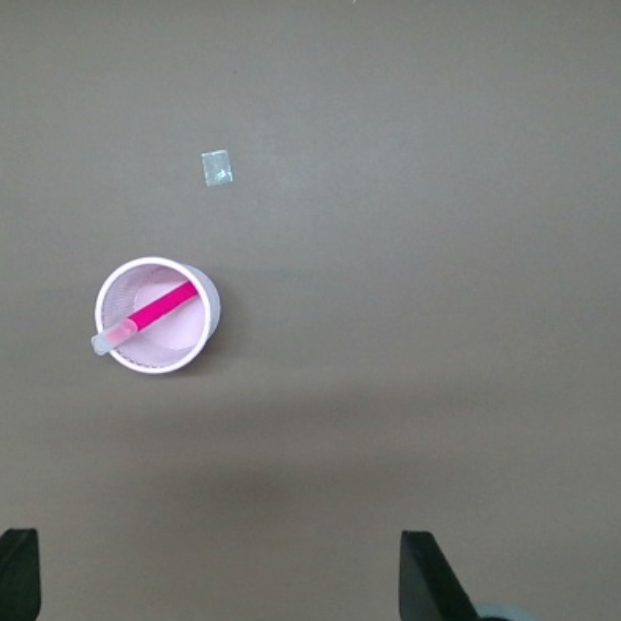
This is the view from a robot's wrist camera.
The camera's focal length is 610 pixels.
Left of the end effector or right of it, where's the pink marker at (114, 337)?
Left, as far as I can tell.
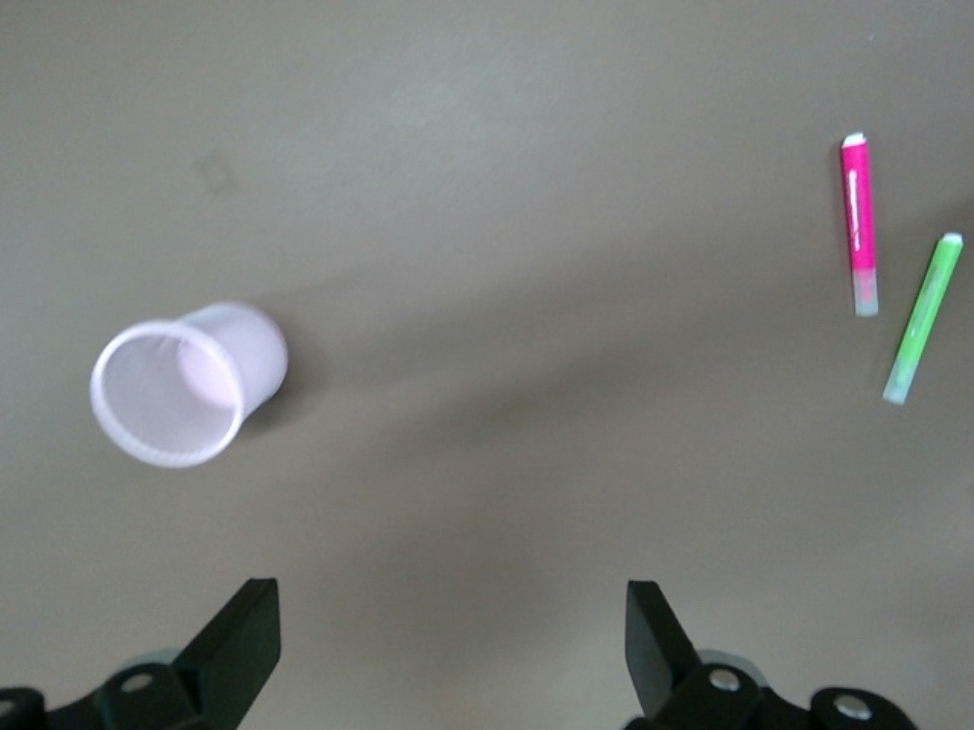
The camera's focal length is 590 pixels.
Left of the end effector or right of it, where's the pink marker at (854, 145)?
Right, as far as I can tell.
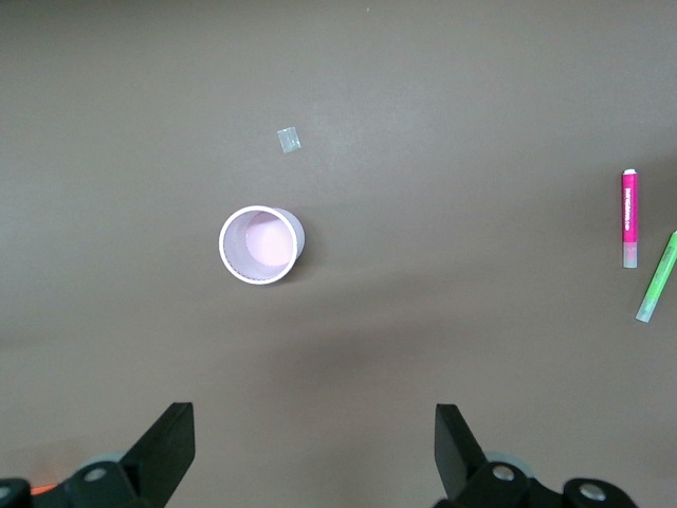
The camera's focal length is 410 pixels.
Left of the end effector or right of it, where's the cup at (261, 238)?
Left, as far as I can tell.
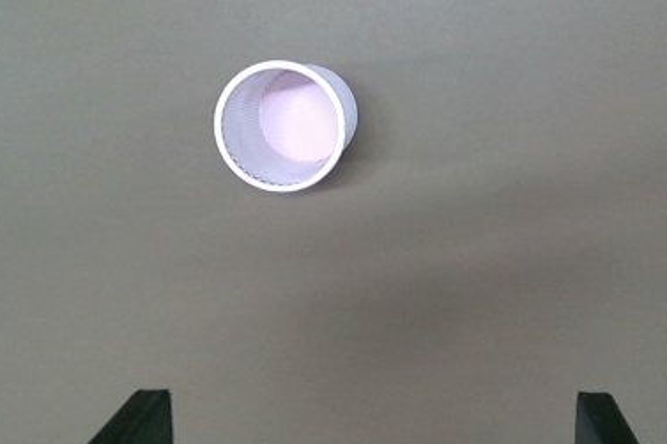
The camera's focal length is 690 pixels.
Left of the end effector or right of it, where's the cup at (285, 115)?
Left, as far as I can tell.
